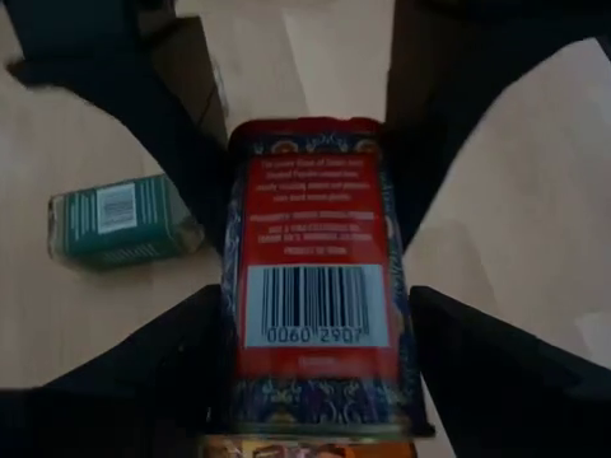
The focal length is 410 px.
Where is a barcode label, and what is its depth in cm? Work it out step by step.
Pixel: (316, 304)
Edges: (246, 305), (385, 305)
Size in the image = 385 - 246 = 139 px
True size ≈ 2.9 cm
Depth = focal length · true size / size in the image = 410 · 2.9 / 139 = 8.6 cm
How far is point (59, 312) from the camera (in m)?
0.266
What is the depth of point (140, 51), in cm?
7.4
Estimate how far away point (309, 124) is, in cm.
11.1
